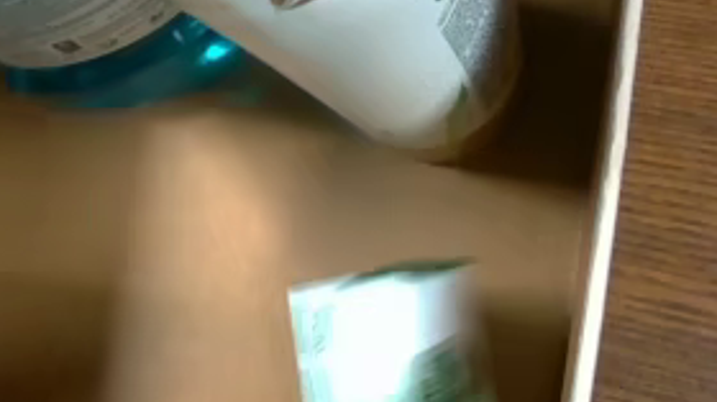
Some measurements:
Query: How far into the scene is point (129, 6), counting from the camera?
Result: 0.197 m
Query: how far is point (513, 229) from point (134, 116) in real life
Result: 0.120 m
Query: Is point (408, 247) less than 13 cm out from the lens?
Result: No
